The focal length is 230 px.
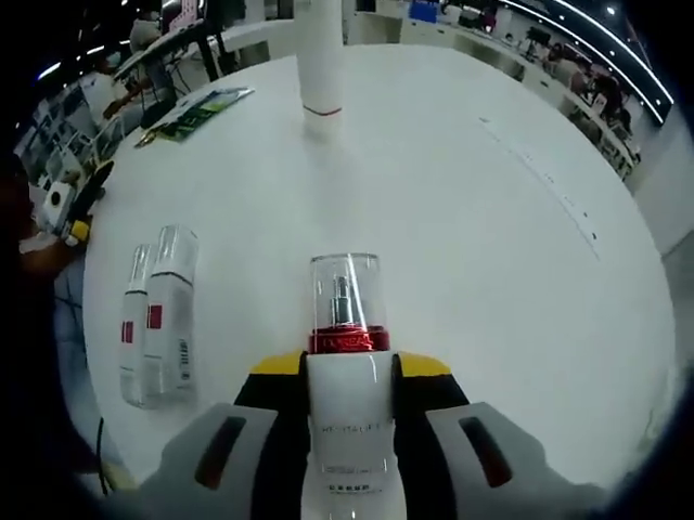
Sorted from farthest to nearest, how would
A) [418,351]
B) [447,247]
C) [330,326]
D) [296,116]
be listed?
[296,116]
[447,247]
[418,351]
[330,326]

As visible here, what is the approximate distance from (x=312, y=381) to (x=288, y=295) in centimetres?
6.8

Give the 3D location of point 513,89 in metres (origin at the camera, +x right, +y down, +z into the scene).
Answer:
(0.470, -0.479, 0.405)

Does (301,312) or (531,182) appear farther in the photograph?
(531,182)

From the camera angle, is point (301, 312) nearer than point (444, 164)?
Yes

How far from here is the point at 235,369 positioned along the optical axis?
0.119 meters

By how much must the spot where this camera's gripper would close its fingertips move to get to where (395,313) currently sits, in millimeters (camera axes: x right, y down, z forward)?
(16, -18, 12)

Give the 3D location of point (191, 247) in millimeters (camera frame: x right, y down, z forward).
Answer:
(-119, -5, 141)

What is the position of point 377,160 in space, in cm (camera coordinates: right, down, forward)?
(2.5, -8.8, 20.3)

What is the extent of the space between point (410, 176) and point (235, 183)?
16.2 cm

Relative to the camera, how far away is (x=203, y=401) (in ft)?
0.344

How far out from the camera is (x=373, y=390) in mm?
84

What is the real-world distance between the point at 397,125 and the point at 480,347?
24.0 centimetres

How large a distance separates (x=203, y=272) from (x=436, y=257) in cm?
17.5

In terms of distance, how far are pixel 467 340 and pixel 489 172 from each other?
7.01 inches

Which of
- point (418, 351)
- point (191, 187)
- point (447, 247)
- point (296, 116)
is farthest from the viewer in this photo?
point (296, 116)

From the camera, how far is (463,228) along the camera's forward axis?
0.171m

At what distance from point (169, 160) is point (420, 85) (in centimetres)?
41.1

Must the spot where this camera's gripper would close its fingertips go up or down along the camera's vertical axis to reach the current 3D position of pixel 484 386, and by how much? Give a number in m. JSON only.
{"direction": "down", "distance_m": 0.033}

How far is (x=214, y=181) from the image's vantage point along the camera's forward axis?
0.193m

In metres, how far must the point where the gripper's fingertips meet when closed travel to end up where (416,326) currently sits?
0.033

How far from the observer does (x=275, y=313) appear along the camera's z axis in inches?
5.42

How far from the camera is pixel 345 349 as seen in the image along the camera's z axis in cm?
9.7

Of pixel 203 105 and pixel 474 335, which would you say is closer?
pixel 474 335

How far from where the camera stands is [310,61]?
137 millimetres

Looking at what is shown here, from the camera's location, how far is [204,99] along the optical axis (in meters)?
0.292

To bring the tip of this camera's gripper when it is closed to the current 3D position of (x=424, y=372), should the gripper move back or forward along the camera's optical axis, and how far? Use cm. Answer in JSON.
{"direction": "back", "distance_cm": 4.6}
